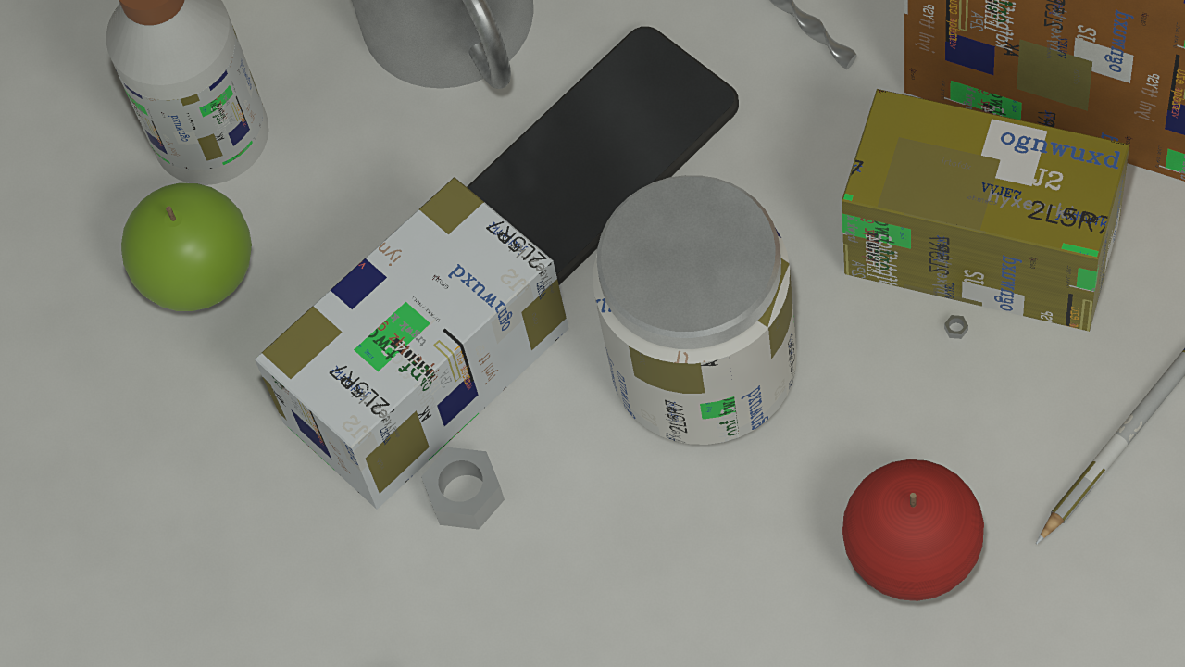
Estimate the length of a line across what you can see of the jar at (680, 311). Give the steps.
True size ~ 8.4 cm
Edge pixels: (601, 323), (792, 296)
Apparent size = sqrt((792 - 601)**2 + (323 - 296)**2) = 193 px
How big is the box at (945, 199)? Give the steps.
True size ~ 12.2 cm
Edge pixels: (849, 177), (1114, 238)
Apparent size = sqrt((1114 - 849)**2 + (238 - 177)**2) = 272 px
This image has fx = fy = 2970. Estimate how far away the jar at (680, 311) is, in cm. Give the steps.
Depth = focal length * true size / apparent size = 2970 * 8.4 / 193 = 129.3 cm
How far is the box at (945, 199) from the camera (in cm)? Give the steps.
Depth = focal length * true size / apparent size = 2970 * 12.2 / 272 = 133.2 cm
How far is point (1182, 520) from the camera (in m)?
1.33
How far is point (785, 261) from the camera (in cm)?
130.6
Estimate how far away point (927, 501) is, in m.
1.29
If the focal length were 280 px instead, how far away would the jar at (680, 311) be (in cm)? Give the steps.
Depth = focal length * true size / apparent size = 280 * 8.4 / 193 = 12.2 cm
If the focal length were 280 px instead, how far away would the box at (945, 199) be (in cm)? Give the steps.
Depth = focal length * true size / apparent size = 280 * 12.2 / 272 = 12.6 cm
